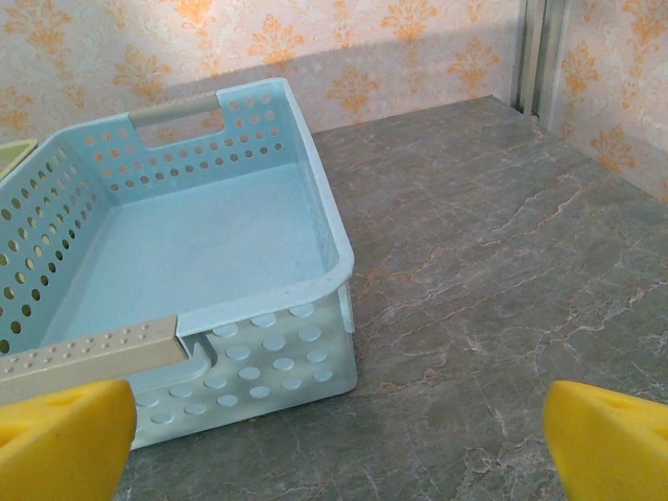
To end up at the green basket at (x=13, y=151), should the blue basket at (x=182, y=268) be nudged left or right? left
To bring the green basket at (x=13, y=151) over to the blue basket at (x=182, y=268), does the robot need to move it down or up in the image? down
